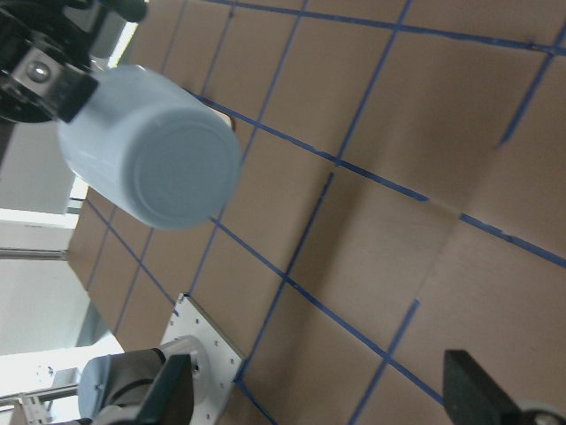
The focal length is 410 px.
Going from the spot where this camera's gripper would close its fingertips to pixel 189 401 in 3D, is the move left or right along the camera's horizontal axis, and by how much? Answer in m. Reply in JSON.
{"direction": "left", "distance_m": 0.044}

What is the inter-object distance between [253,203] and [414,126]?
14.38 inches

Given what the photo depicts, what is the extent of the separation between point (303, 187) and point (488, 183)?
1.064 ft

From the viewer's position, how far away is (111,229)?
127.2cm

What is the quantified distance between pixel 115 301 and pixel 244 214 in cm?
58.2

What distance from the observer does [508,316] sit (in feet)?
1.709

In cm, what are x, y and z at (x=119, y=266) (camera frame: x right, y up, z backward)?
(-48.5, -15.7, -121.0)

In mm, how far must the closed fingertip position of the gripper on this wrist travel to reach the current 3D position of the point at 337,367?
561

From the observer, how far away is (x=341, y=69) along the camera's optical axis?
0.748 meters

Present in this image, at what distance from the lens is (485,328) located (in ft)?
1.764

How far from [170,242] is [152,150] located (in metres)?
0.823

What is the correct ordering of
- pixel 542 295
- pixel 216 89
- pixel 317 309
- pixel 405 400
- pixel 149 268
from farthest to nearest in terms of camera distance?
pixel 149 268, pixel 216 89, pixel 317 309, pixel 405 400, pixel 542 295

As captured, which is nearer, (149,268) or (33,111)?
(33,111)

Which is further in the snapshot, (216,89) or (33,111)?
(216,89)

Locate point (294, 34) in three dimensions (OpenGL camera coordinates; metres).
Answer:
(0.021, 0.363, -0.841)

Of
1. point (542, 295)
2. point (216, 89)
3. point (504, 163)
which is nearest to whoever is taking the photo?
point (542, 295)

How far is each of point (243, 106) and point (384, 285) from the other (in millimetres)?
513

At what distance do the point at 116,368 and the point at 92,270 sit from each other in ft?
2.249

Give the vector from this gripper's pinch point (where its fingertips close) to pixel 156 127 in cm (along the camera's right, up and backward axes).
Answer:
(-9.2, 11.1, -10.0)

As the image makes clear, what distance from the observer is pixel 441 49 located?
2.045 ft

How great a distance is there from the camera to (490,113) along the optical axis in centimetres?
56.4

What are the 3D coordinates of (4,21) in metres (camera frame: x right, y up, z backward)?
(-0.149, 0.101, -0.216)

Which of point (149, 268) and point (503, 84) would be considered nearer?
point (503, 84)

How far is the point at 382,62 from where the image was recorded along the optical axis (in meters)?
0.692

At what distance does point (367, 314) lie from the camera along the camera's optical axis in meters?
0.655

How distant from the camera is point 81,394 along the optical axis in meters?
0.741

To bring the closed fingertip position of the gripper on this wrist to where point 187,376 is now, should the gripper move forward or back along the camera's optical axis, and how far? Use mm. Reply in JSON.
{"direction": "back", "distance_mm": 20}
